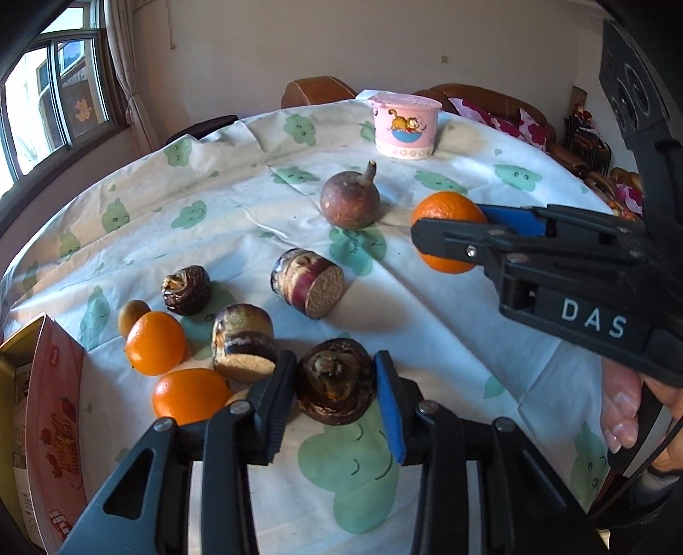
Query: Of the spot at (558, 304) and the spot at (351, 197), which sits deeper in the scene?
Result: the spot at (351, 197)
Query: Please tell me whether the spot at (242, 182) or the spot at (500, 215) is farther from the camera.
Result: the spot at (242, 182)
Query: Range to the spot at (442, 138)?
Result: about 0.328 m
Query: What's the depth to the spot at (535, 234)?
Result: about 0.106 m
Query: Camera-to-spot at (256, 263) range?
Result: about 0.184 m
